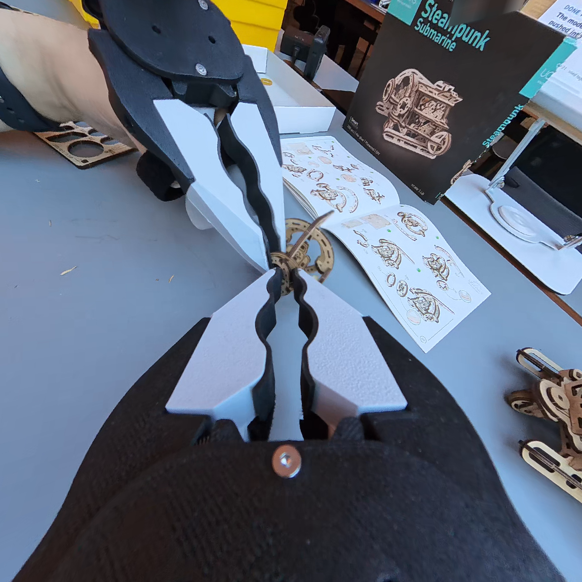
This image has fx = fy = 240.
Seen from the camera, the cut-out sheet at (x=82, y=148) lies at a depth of 0.220 m.
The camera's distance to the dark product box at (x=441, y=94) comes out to 0.282 m.
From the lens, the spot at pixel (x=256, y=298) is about 0.105 m away.
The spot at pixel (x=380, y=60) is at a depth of 0.318 m.
